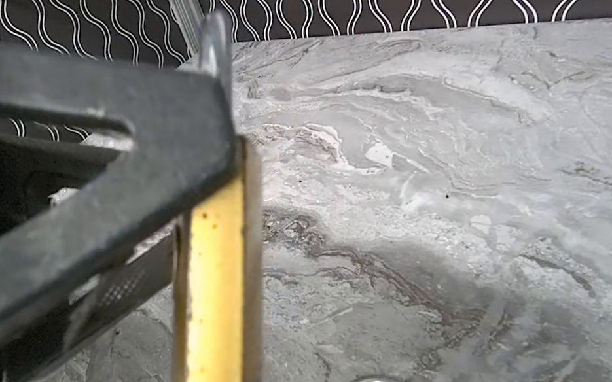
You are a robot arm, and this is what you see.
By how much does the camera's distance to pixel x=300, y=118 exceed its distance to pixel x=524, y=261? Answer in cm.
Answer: Approx. 20.3 centimetres
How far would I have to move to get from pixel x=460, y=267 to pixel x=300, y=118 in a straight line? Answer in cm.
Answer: Approx. 25.0 centimetres
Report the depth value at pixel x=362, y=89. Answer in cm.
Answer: Approx. 49.8 centimetres
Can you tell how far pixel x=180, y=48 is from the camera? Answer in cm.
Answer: Approx. 83.2 centimetres
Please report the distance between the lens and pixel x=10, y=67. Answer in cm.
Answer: Approx. 6.0 centimetres
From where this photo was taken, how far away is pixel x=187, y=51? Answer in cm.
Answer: Approx. 84.5 centimetres
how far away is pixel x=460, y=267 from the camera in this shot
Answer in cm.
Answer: Approx. 29.0 centimetres
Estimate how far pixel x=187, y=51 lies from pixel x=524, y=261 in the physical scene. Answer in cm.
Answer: Approx. 72.9 centimetres
